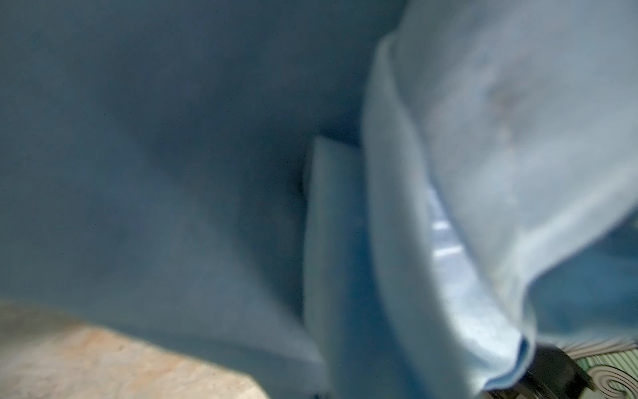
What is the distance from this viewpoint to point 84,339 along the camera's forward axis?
2.93 inches

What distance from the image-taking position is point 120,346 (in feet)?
0.268

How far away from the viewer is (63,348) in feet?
0.237

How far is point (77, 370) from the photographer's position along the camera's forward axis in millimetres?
78

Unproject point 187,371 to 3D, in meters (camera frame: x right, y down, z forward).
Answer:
(-0.058, 0.072, 0.103)

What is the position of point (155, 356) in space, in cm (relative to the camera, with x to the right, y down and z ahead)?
(-6.5, 5.8, 9.1)

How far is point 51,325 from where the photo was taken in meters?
0.068

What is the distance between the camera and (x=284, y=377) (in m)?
0.084

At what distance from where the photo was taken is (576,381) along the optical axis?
336 millimetres

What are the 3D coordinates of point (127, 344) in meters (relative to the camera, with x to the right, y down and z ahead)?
(-0.069, 0.048, 0.082)

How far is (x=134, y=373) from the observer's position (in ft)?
0.293

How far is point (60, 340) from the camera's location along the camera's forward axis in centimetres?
7.1
